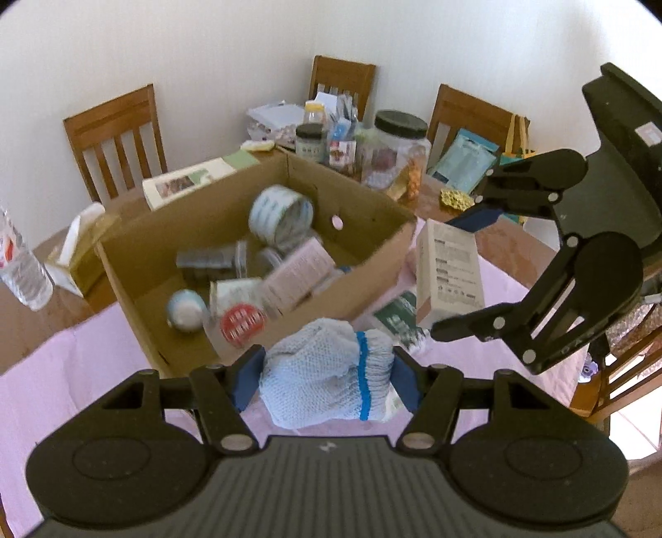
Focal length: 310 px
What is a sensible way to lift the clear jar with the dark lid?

Grip it firmly around its body rather than by the lid, in case the lid is loose.

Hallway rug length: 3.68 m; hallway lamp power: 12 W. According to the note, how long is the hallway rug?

3.68 m

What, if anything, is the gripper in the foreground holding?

It is holding a bundled white knit item with a blue band between its fingers.

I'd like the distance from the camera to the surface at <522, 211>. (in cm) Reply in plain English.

The z-distance from the camera to the surface at <522, 211> is 17.5 centimeters.

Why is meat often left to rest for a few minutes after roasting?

Resting helps the meat keep more of its juices when it is sliced.

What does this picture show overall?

A robot gripper works over a dining table with an open cardboard box of assorted items, a pink cloth, jars and wooden chairs around it.

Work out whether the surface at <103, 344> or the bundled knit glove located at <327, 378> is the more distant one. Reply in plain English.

Seen from the camera, of the surface at <103, 344> and the bundled knit glove located at <327, 378> the further one is the surface at <103, 344>.

